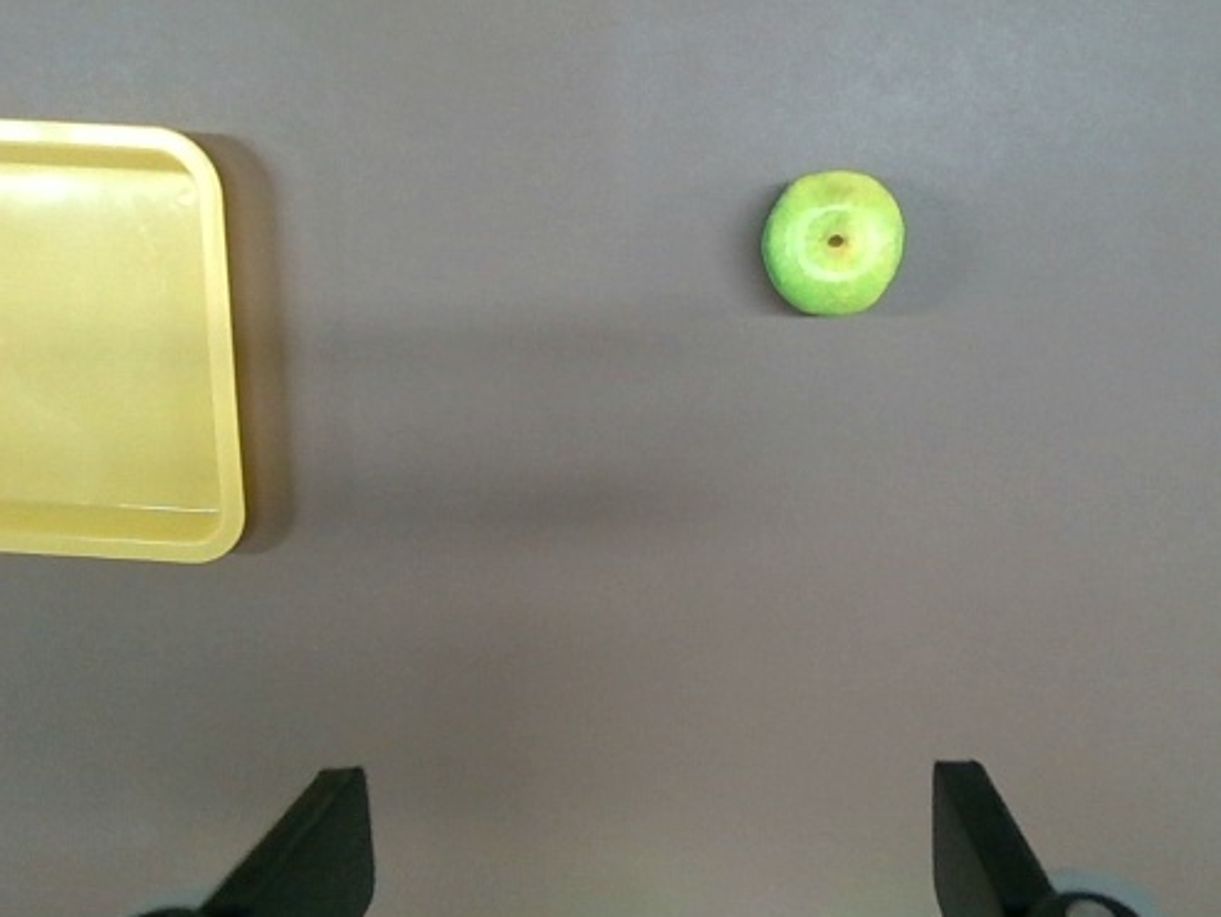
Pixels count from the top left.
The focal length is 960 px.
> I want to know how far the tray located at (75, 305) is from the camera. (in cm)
58.4 cm
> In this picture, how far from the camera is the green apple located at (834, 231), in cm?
49.8 cm
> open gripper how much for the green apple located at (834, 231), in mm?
74 mm
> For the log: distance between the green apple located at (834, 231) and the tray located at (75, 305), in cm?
46.5 cm
